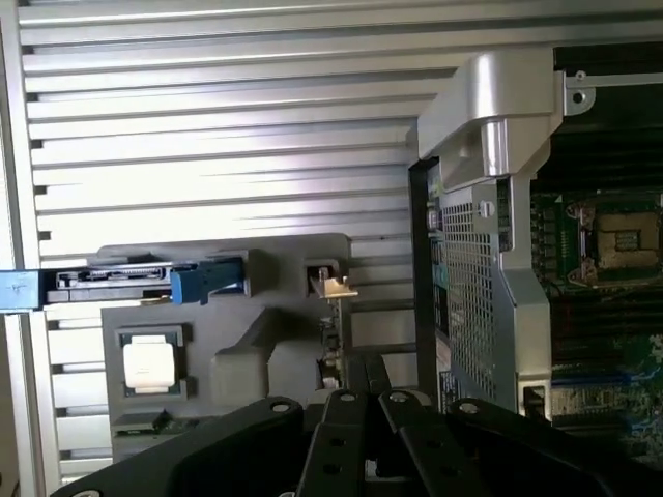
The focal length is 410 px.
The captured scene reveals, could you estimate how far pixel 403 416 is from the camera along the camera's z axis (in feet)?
0.330

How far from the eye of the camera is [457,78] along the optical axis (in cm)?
20.5

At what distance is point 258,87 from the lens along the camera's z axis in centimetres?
35.1

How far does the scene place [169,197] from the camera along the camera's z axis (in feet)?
1.164

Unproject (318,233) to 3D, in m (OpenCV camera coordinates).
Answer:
(-0.011, -0.017, 0.356)

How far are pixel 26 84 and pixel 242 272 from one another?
0.256 m

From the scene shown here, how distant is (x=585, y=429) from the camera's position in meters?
0.349

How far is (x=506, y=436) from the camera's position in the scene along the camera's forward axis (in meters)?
0.093

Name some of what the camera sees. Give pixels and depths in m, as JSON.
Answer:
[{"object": "cpu", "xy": [148, 362], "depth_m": 0.339}, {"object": "socket", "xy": [622, 241], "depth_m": 0.336}]

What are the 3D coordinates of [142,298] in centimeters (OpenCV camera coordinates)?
(-9.4, 2.3, 20.2)

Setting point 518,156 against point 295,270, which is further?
point 295,270

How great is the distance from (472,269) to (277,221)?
17.7cm

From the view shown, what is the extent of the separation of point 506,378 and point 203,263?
175 millimetres

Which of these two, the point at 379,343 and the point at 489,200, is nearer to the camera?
the point at 489,200

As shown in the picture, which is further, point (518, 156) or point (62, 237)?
point (62, 237)

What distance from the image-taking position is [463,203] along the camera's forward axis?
0.253 meters

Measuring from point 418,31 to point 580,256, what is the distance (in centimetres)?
23.6

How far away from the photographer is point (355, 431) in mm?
91
